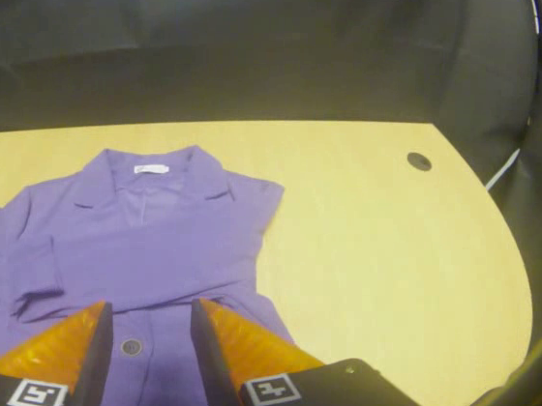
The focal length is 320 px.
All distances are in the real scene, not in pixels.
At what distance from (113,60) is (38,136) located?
25.6 cm

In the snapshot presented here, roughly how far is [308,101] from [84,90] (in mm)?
448

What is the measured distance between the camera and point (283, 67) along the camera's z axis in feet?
1.72

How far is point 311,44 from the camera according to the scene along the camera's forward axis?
49.6 cm

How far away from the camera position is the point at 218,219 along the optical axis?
0.39 m

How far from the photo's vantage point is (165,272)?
0.31m

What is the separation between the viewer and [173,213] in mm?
396

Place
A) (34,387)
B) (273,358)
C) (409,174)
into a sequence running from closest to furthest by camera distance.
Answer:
(34,387) → (273,358) → (409,174)

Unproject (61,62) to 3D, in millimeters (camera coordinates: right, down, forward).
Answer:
(-368, -302, 424)

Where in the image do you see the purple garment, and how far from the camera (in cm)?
[145, 251], 33.1 cm

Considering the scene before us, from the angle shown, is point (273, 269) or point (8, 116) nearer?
point (273, 269)

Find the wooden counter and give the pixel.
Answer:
(377, 242)

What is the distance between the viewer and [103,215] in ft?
1.21

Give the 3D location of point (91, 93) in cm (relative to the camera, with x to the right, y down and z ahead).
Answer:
(-33.5, -24.5, 49.3)

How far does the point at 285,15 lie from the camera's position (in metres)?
0.44

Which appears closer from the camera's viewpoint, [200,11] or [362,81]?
[200,11]

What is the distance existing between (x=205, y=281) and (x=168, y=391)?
131 millimetres

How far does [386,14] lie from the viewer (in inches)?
18.21

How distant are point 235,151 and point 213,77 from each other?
0.525ft
